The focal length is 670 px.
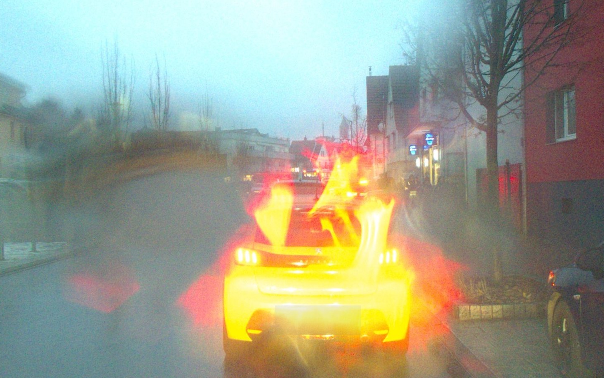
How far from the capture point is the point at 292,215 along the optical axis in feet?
19.9

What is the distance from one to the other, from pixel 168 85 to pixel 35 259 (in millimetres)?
17685

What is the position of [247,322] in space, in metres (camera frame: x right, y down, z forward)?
(-0.46, 1.06, 5.65)

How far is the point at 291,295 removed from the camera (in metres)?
5.68

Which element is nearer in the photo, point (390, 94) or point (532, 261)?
point (532, 261)

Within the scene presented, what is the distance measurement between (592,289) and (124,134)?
2488 cm

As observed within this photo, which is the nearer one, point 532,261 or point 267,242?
point 267,242

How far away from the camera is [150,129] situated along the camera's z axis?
30237 millimetres

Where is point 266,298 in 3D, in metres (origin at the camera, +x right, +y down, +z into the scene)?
(-0.29, 0.88, 5.65)

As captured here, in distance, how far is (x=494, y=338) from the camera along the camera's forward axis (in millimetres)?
7006

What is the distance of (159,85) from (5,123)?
995 inches

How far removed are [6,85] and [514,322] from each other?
53178 mm

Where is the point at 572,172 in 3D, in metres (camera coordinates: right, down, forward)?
(6.05, -0.35, 14.94)

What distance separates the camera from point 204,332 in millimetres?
7408

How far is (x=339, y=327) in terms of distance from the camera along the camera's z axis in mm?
5550

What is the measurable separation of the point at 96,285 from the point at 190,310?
2.71 m

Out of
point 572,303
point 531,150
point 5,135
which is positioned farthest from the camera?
point 5,135

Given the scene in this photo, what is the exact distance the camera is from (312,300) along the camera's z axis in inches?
220

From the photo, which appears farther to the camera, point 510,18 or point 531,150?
point 531,150

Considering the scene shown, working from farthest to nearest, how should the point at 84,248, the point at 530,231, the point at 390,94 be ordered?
the point at 390,94 → the point at 530,231 → the point at 84,248

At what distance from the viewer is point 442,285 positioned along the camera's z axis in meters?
9.40

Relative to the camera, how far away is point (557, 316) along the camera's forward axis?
5471 mm

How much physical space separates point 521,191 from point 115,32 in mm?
14854
